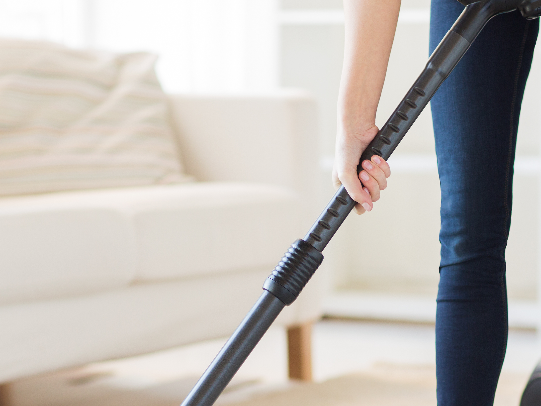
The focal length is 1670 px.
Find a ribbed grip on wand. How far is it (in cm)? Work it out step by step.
Pixel: (293, 271)
Edge pixels: (276, 295), (311, 246)
Size in the image = sqrt((311 - 276)^2 + (295 - 246)^2) = 60 px
Physical size ≈ 9.2 cm
Depth = focal length * physical size / size in the image = 1670 * 9.2 / 60 = 256.1 cm
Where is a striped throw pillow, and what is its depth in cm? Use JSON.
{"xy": [64, 120], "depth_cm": 429.5}
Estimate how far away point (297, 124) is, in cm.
436.9
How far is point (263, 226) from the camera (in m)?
4.121
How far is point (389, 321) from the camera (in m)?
5.656
